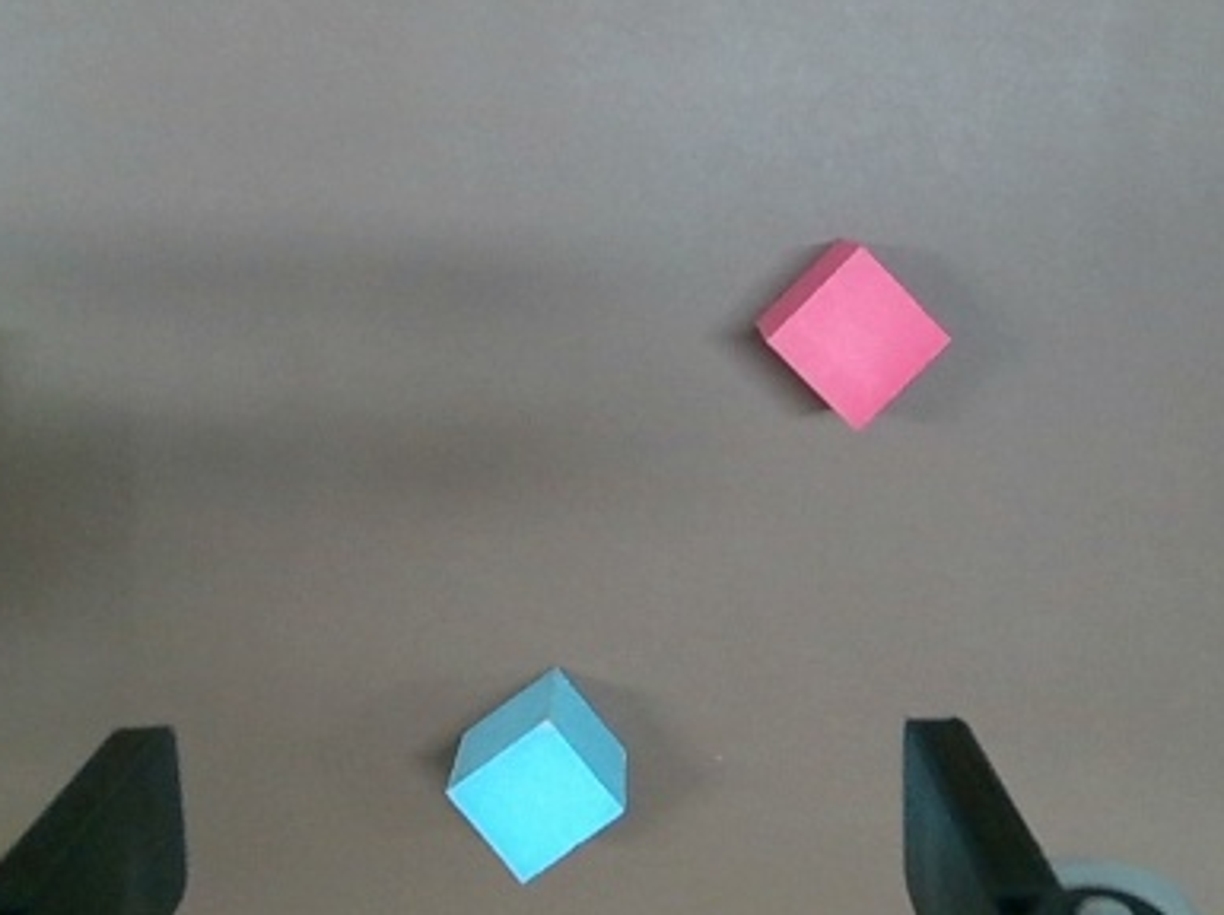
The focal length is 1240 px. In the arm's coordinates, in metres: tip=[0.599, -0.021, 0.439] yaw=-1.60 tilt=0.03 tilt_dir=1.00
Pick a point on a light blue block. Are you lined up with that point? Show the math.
Light blue block: at (538, 779)
Going straight down, the gripper lands at: (620, 322)
Offset right in the picture ~ -0.040 m
Offset up in the picture ~ -0.205 m
Picture right, in the arm's axes = (cos(yaw), sin(yaw)) = (cos(-1.60), sin(-1.60)) = (-0.029, -1.000)
Picture up, in the arm's axes = (-sin(yaw), cos(yaw)) = (1.000, -0.029)
Move = offset right * picture right + offset up * picture up = -0.040 * (-0.029, -1.000) + (-0.205) * (1.000, -0.029) = (-0.204, 0.046) m
Goal = tip + move = (0.599, -0.021) + (-0.204, 0.046) = (0.395, 0.025) m
Distance to move = sqrt((-0.204)**2 + 0.046**2) = 0.209 m
Lined up (within 0.02 m)? 0.209 >= 0.02, so no
